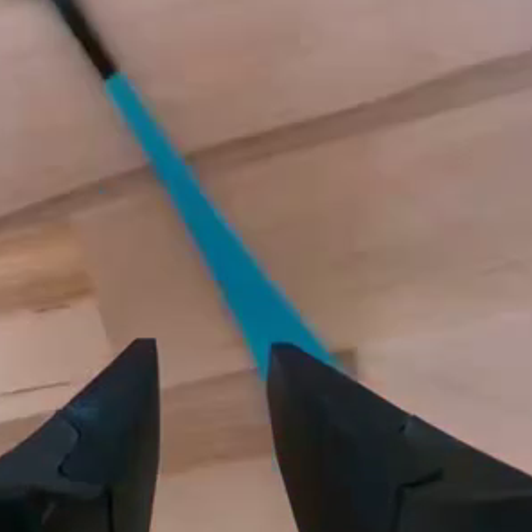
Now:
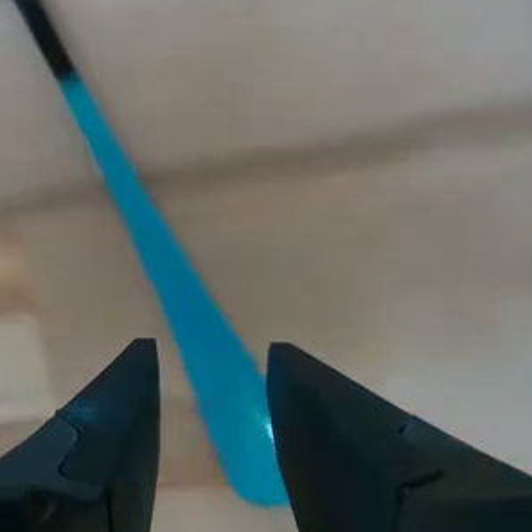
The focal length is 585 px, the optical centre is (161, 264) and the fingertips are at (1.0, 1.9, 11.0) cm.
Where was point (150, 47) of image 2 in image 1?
[182, 34]
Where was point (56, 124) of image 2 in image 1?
[101, 118]
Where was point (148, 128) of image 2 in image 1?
[187, 111]
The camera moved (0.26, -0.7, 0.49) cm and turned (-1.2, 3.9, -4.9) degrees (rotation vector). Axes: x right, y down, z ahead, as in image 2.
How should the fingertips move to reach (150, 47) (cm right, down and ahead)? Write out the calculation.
Match in image 1: (182, 34)
Lens distortion: small
With the camera's turn undone = (182, 34) rotated by (1.2, -3.9, 4.9) degrees = (162, 21)
Disparity in y = 21 - 47 = -26 px
Pixels from centre = 21 - 264 = -243 px
Depth = (focal length * move down - pixels from centre * move ahead) / disparity = (585 * (-0.7) - (-243) * 0.49) / (-26) = (-409.5 - (-119.07)) / (-26) = -290.43 / (-26) = 11.2 cm
Right of the camera = (x - centre x) * depth / focal length = (150 - 161) * 11.2 / 585 = -0.2 cm
Down from the camera = (y - centre y) * depth / focal length = (47 - 264) * 11.2 / 585 = -4.2 cm
From the fingertips = (right, down, depth) - fingertips = (-0.2, -4.2, 11.2) - (1.0, 1.9, 11.0) = (-1.2, -6.1, 0.2) cm
Between the fingers? no
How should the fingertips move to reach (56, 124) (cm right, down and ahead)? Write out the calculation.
Match in image 1: (101, 118)
Lens distortion: small
With the camera's turn undone = (101, 118) rotated by (1.2, -3.9, 4.9) degrees = (73, 97)
Disparity in y = 97 - 124 = -27 px
Pixels from centre = 97 - 264 = -167 px
Depth = (focal length * move down - pixels from centre * move ahead) / disparity = (585 * (-0.7) - (-167) * 0.49) / (-27) = (-409.5 - (-81.83)) / (-27) = -327.67 / (-27) = 12.1 cm
Right of the camera = (x - centre x) * depth / focal length = (56 - 161) * 12.1 / 585 = -2.2 cm
Down from the camera = (y - centre y) * depth / focal length = (124 - 264) * 12.1 / 585 = -2.9 cm
From the fingertips = (right, down, depth) - fingertips = (-2.2, -2.9, 12.1) - (1.0, 1.9, 11.0) = (-3.2, -4.8, 1.1) cm
Between the fingers? no
